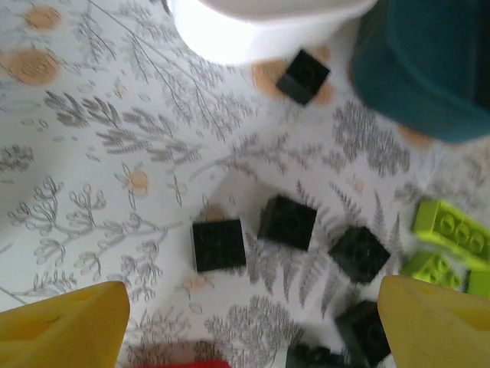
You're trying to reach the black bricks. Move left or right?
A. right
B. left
B
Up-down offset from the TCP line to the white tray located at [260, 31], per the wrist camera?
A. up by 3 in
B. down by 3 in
A
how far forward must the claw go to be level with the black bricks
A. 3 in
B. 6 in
A
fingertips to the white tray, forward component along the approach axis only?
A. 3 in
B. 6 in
B
